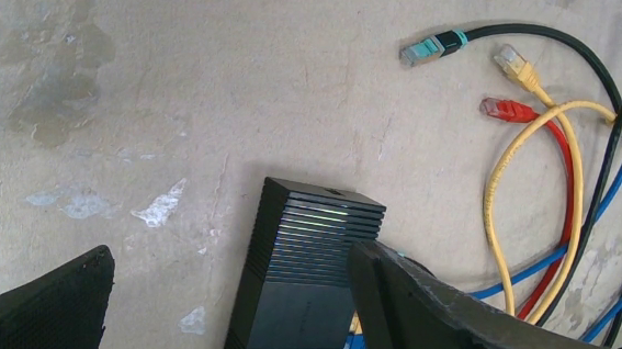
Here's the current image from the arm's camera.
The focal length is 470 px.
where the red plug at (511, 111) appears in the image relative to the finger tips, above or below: Above.
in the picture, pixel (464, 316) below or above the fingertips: Below.
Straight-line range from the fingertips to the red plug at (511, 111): 0.260 metres.
